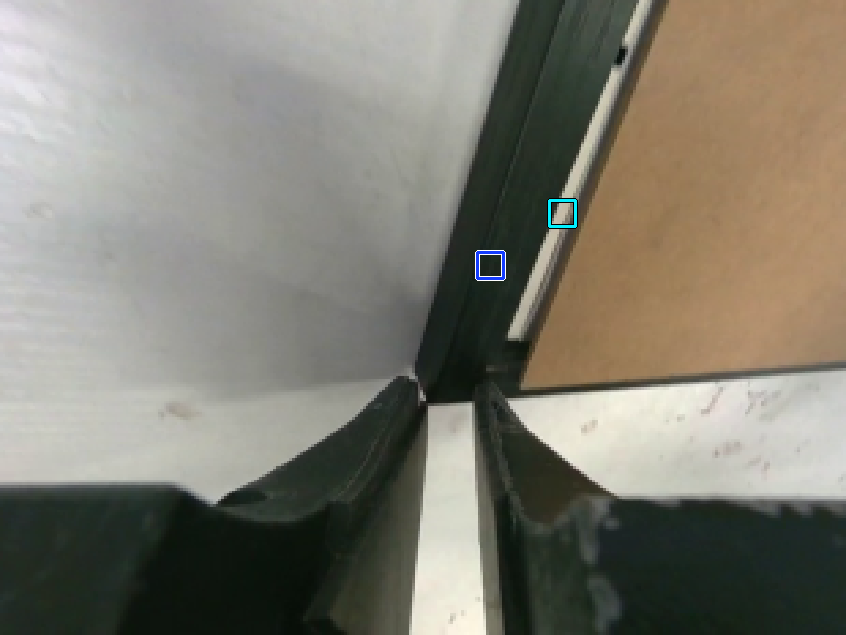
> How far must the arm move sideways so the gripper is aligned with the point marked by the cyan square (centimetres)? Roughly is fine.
Lining my fingers up with the point marked by the cyan square takes a sideways move of 3 cm right.
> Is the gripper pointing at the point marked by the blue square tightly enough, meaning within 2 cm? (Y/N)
N
